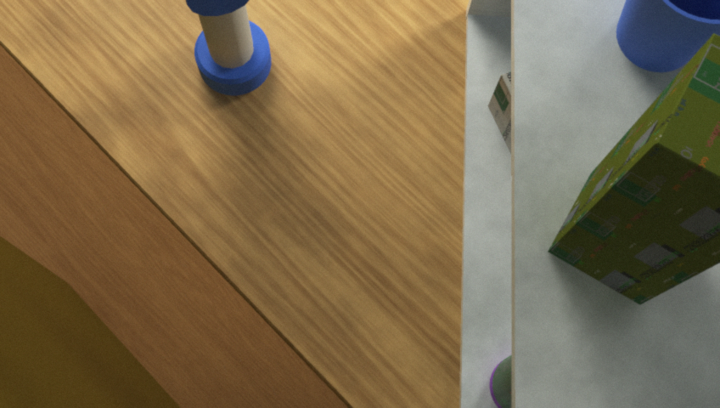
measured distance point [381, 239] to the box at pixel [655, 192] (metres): 0.439
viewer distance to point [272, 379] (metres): 1.665
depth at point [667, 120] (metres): 0.388
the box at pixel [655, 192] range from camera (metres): 0.423
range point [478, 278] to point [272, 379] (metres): 0.940
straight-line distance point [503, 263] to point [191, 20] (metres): 0.432
